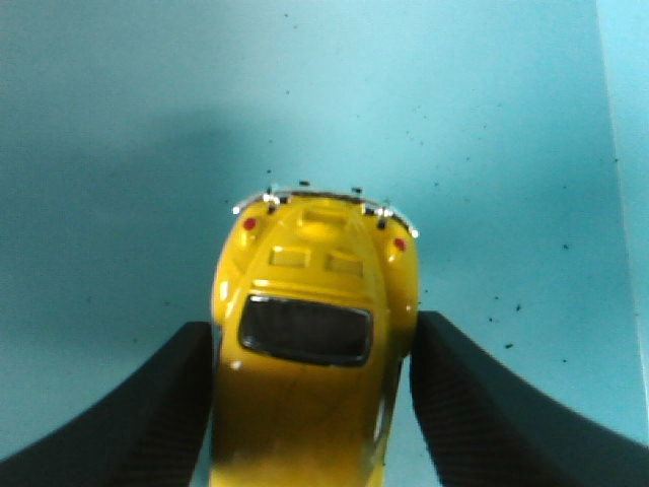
The spot at (220,248) — depth?
[A] 10 centimeters [B] 18 centimeters
B
Taking depth into account, what's the distance between the spot at (273,125) and the spot at (205,156)? Round it.
3 centimeters
I need to know if the spot at (205,156) is closer than 11 centimeters to the camera.
[A] No [B] Yes
A
what depth is the spot at (518,237) at
[A] 17 centimeters [B] 27 centimeters [C] 11 centimeters
A
What's the camera's distance to the spot at (273,125)?
[A] 11 centimeters [B] 18 centimeters
B
Give the 3D distance separating the spot at (76,306) and the spot at (518,237).
[A] 16 centimeters [B] 46 centimeters [C] 79 centimeters [D] 27 centimeters
A
Depth estimate for the spot at (107,378), please.
[A] 9 centimeters [B] 18 centimeters [C] 35 centimeters [D] 5 centimeters
B
The spot at (220,248) is how far from the spot at (532,269)?
[A] 11 centimeters [B] 6 centimeters
A
